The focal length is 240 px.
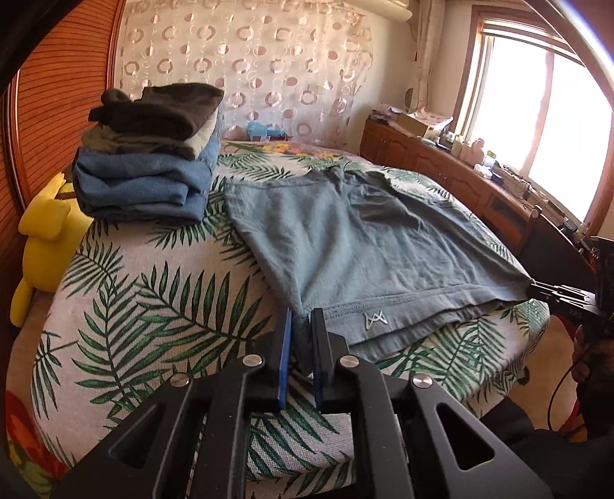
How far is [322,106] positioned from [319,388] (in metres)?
2.23

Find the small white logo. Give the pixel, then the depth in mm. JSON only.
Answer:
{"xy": [373, 319], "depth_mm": 171}

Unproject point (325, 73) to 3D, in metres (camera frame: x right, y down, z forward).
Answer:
(0.218, -1.607, 1.596)

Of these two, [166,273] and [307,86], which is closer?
[166,273]

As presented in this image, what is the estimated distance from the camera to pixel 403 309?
18.1cm

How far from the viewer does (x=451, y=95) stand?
4.571 ft

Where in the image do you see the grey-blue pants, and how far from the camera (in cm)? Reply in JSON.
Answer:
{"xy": [345, 246], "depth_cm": 23.5}

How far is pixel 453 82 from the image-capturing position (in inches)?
51.72

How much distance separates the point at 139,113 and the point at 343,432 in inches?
12.11

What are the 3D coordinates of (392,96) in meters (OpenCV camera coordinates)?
(0.928, -1.632, 1.867)

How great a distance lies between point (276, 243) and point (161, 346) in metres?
0.13

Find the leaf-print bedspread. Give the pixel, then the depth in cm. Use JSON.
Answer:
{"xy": [153, 307], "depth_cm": 15.3}

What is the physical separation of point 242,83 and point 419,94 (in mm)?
1558

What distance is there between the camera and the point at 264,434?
0.11 metres

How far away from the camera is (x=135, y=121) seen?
0.17 m

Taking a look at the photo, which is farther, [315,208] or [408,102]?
[408,102]

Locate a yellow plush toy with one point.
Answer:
[46,237]

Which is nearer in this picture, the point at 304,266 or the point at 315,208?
the point at 304,266

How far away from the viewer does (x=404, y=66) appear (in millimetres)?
1634

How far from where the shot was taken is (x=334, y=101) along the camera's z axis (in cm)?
179.0

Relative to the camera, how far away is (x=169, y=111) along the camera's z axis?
0.17m
